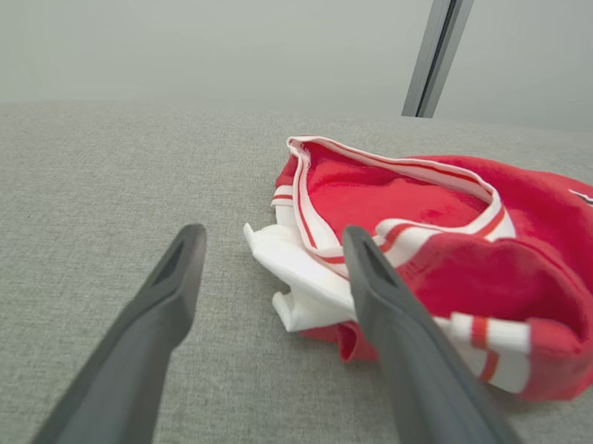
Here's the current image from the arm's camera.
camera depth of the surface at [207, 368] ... 156 millimetres.
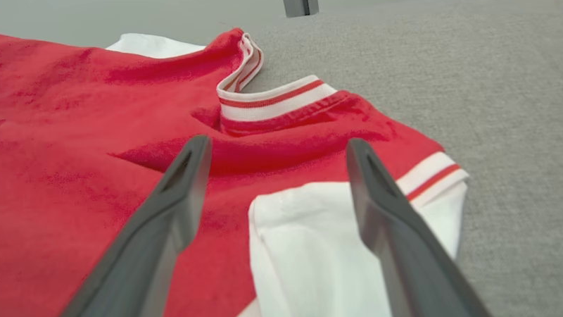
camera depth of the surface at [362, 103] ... 188 millimetres.
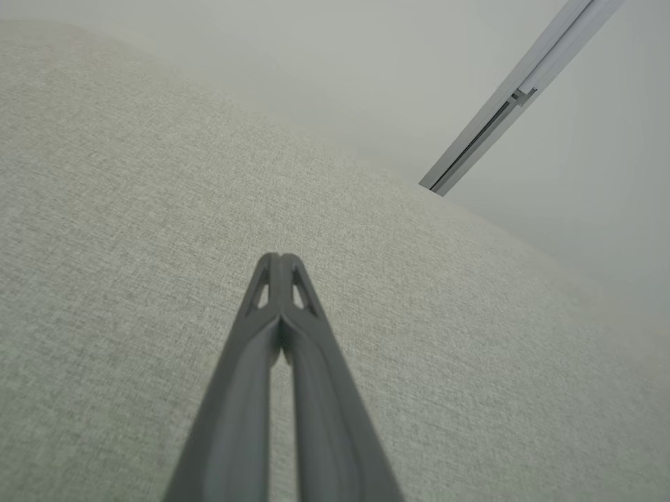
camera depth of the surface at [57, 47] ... 263 millimetres.
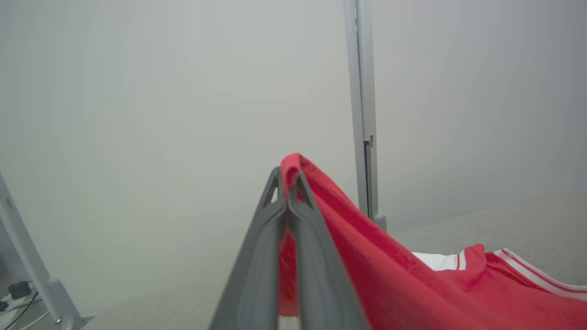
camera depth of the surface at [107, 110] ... 558 millimetres.
